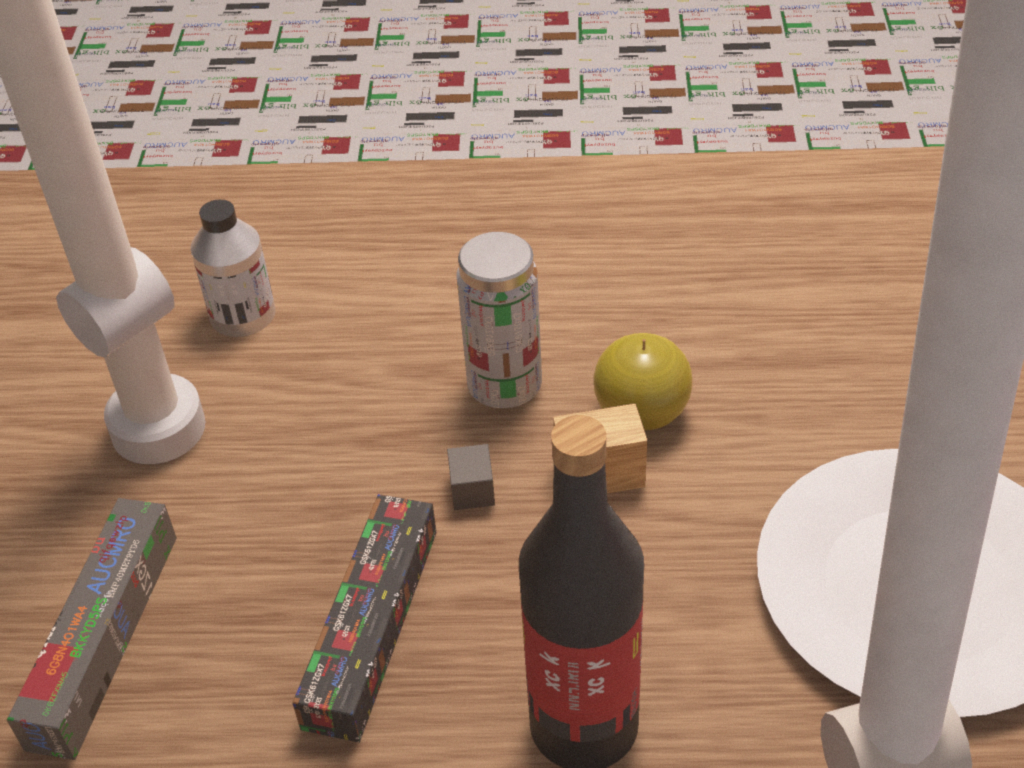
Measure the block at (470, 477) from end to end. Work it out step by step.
Real span ~ 4.9 cm
Opposite edges: (467, 446), (474, 507)
Apparent span = sqrt((474 - 467)**2 + (507 - 446)**2) = 61 px
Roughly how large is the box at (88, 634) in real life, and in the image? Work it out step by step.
Real span ~ 20.1 cm
Opposite edges: (34, 752), (149, 502)
Apparent span = sqrt((149 - 34)**2 + (752 - 502)**2) = 275 px
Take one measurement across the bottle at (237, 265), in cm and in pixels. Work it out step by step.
Real span ~ 5.8 cm
Opposite edges: (198, 275), (264, 259)
Apparent span = sqrt((264 - 198)**2 + (275 - 259)**2) = 68 px
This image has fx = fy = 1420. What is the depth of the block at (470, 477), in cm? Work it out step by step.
Distance from the camera = focal length * real span / apparent span = 1420 * 4.9 / 61 = 114.1 cm
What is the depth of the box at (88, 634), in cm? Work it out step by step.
Distance from the camera = focal length * real span / apparent span = 1420 * 20.1 / 275 = 103.8 cm
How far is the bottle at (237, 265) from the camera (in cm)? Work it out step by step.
Distance from the camera = focal length * real span / apparent span = 1420 * 5.8 / 68 = 121.1 cm
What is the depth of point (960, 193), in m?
0.54
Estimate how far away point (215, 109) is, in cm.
286.4
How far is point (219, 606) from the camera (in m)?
1.07
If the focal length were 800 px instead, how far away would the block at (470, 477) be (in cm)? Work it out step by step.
Distance from the camera = focal length * real span / apparent span = 800 * 4.9 / 61 = 64.3 cm
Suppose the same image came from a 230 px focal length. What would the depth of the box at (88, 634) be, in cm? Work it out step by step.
Distance from the camera = focal length * real span / apparent span = 230 * 20.1 / 275 = 16.8 cm
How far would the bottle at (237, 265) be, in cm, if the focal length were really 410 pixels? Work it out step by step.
Distance from the camera = focal length * real span / apparent span = 410 * 5.8 / 68 = 35.0 cm
